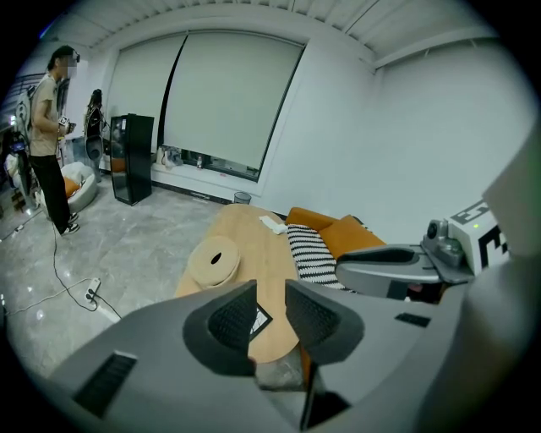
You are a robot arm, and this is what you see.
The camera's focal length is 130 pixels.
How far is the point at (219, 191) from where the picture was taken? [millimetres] 1707 mm from the camera.
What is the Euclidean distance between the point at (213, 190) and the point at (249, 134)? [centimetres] My estimate is 91.9 cm.
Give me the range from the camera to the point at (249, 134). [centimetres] The depth is 148.2 cm.
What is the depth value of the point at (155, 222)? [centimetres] 107.4 cm, roughly.
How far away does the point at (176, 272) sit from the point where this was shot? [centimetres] About 78.0 cm.
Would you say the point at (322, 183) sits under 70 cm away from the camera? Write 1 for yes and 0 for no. 0
